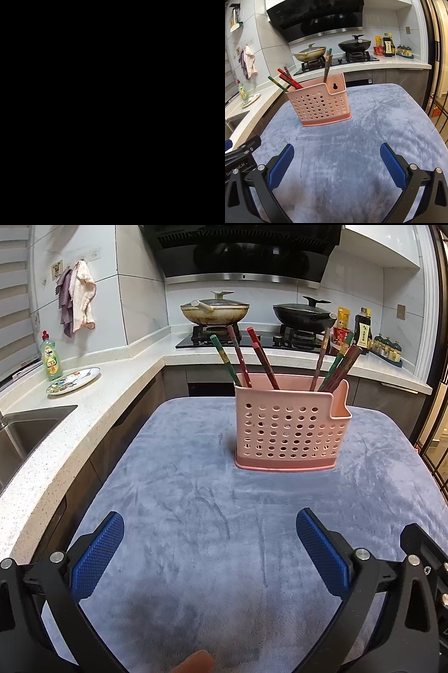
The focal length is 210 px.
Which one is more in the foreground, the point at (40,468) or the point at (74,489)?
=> the point at (40,468)
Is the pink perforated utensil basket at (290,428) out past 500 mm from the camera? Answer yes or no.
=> no
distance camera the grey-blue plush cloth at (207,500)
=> 301 mm
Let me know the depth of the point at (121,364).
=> 655 mm
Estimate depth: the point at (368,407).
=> 787 mm
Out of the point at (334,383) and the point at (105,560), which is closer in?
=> the point at (105,560)
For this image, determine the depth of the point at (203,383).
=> 779 mm
